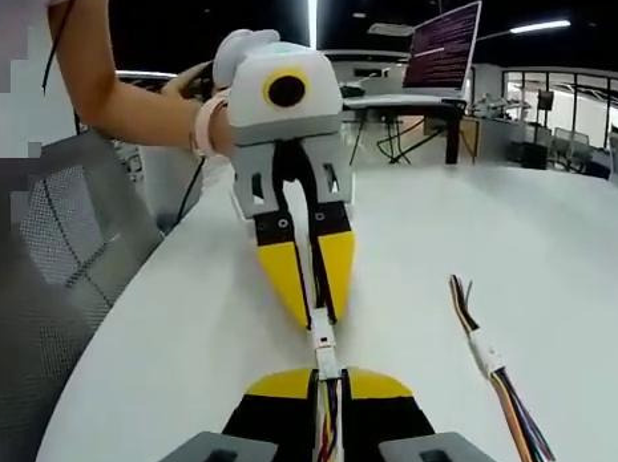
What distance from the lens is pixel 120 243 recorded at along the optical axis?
0.867 ft

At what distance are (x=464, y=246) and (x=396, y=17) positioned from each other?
512.3 cm

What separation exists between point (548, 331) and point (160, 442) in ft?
0.846

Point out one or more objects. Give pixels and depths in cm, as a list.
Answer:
- spare joined harness [496, 375]: 11.5 cm

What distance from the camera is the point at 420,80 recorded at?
62.4cm

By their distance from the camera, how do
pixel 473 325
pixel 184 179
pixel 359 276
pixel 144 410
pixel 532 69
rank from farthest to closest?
pixel 532 69
pixel 184 179
pixel 359 276
pixel 473 325
pixel 144 410

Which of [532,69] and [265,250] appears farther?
[532,69]

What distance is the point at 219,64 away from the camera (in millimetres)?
166

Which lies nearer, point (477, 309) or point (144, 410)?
point (144, 410)

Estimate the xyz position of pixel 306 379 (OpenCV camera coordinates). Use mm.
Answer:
(-2, 57, 97)

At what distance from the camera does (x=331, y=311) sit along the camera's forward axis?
0.147 meters

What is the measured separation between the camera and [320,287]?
0.161 metres

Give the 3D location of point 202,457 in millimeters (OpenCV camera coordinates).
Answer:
(-26, 52, 46)

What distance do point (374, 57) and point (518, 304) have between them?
620.4 cm

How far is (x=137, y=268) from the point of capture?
27.4 cm

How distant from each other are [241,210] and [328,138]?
0.269 ft

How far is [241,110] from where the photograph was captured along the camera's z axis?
0.167m

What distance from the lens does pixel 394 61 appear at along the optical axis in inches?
196.68
